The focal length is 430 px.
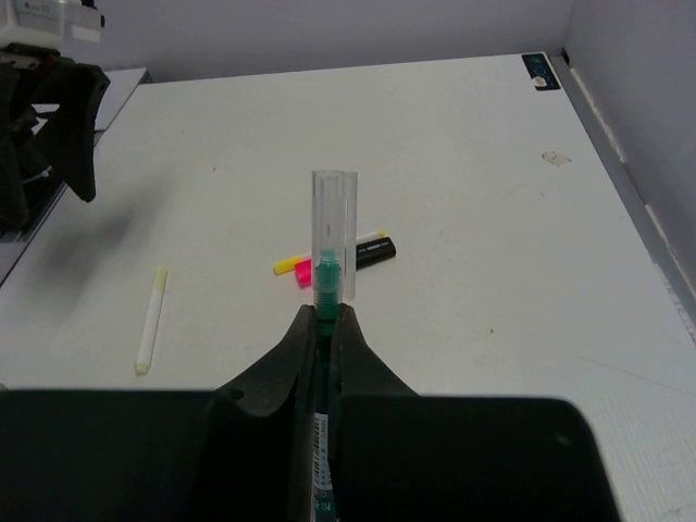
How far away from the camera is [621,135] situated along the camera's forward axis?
0.525 metres

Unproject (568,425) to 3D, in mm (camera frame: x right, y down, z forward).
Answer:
(17, 12, 32)

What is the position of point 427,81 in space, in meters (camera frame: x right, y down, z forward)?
(0.124, -0.292, 0.663)

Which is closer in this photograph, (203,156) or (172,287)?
(172,287)

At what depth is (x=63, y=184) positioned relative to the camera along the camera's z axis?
0.582 meters

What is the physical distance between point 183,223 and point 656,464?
0.512 meters

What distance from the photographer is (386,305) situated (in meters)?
0.414

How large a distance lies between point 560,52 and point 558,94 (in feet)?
0.554

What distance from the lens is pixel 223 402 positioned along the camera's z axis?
0.120ft

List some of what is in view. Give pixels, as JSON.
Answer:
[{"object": "thin pen", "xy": [332, 234]}]

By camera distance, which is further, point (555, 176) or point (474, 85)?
point (474, 85)

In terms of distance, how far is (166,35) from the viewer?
29.02 inches

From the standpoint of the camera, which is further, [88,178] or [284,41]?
[284,41]

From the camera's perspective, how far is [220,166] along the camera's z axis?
22.74 inches

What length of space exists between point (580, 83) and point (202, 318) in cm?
62.0

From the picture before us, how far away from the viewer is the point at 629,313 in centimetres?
38.3

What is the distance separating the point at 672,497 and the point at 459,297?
213 mm

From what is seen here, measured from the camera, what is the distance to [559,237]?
0.445 meters
